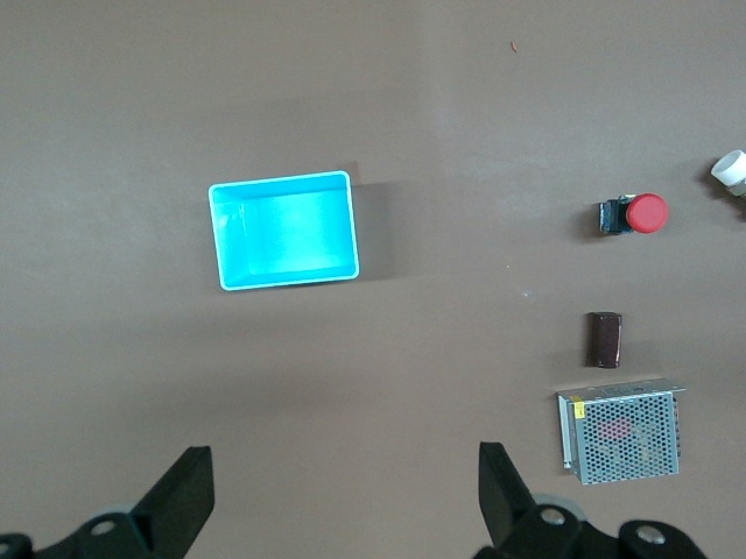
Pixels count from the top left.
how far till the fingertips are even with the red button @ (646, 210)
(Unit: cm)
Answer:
About 28.6cm, forward only.
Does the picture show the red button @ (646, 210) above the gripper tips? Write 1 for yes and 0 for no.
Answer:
1.
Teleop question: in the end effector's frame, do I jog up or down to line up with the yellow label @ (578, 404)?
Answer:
The gripper should go down.
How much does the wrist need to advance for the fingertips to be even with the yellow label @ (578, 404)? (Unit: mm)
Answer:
The yellow label @ (578, 404) is 329mm ahead.
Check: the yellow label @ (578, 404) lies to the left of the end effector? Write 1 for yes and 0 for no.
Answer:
0
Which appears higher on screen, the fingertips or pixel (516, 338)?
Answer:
Pixel (516, 338) is higher in the photo.
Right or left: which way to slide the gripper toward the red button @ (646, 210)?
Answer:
Looks like right.
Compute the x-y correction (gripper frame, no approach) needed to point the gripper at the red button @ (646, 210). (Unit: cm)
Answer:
Go 27.4cm right and 11.0cm up.
